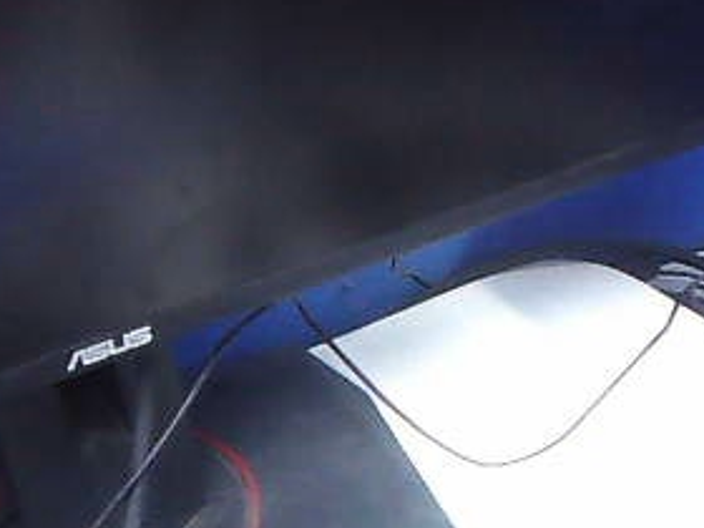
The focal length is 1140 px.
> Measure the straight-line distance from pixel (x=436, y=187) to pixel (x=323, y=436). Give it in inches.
Pixel (x=323, y=436) lies at a distance from pixel (x=436, y=187) of about 6.0 in.
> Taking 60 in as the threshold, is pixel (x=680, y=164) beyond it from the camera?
Nope
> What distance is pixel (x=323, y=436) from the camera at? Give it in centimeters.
Pixel (x=323, y=436) sits 52.7 cm from the camera.
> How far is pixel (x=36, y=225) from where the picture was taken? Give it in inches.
From the viewpoint of this photo, pixel (x=36, y=225) is 13.9 in away.
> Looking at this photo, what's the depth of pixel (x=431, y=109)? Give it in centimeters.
Relative to the camera, pixel (x=431, y=109) sits at a depth of 41.0 cm.
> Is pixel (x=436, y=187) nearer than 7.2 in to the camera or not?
Nope
